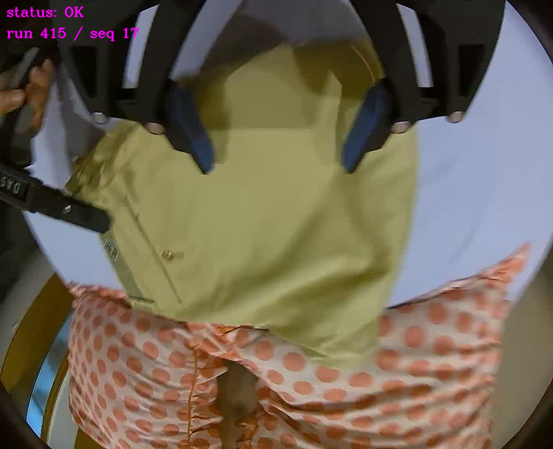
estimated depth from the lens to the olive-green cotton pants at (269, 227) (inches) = 6
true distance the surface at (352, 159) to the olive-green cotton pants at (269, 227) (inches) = 3
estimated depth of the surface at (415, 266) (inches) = 7
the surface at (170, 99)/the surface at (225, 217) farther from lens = surface at (225, 217)
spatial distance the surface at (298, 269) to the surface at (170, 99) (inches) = 5
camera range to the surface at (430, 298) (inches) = 7
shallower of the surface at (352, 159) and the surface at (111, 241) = surface at (352, 159)
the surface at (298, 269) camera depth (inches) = 6
